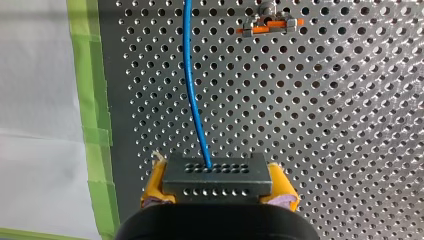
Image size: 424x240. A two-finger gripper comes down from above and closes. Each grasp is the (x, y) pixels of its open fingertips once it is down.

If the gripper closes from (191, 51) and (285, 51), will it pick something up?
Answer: No

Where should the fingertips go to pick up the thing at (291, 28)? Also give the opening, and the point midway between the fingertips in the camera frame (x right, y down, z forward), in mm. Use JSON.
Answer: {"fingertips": [[267, 47], [268, 0]], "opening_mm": 31, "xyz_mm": [38, -71, 207]}

